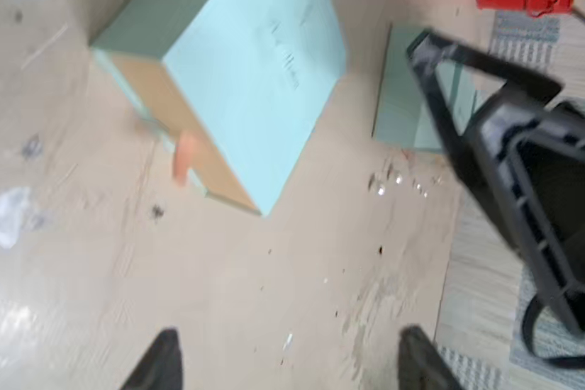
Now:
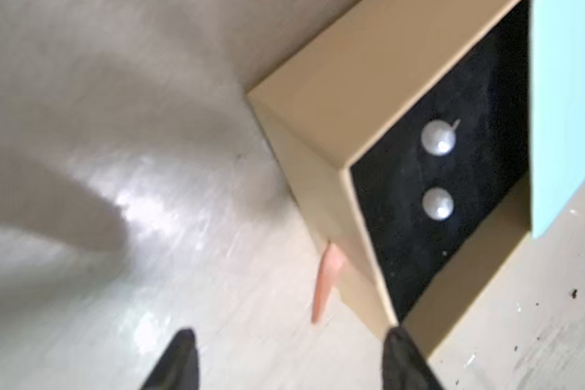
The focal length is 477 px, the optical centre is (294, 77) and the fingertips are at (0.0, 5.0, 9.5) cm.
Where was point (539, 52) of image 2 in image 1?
[193, 99]
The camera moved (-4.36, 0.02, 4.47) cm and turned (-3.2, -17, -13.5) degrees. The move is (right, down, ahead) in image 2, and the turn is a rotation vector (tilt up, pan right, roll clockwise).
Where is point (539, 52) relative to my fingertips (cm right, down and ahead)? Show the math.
In image 1: (193, 99)
Lens distortion: small
Without the rotation = (193, 99) rotated by (3.2, 17, 13.5) degrees = (336, 65)
Disparity in x = 336 - 539 = -203 px
Pixels from centre = 336 - 294 = 42 px
Depth = (focal length × move right - pixels from centre × move ahead) / disparity = (477 × (-4.36) - 42 × 4.47) / (-203) = (-2079.72 - 187.74) / (-203) = -2267.46 / (-203) = 11.2 cm
Right of the camera = (x - centre x) × depth / focal length = (539 - 294) × 11.2 / 477 = 5.8 cm
Down from the camera = (y - centre y) × depth / focal length = (52 - 77) × 11.2 / 477 = -0.6 cm
From the fingertips = (right, down, depth) - fingertips = (5.8, -0.6, 11.2) - (0.0, 5.0, 9.5) = (5.8, -5.6, 1.7) cm
Between the fingers? no
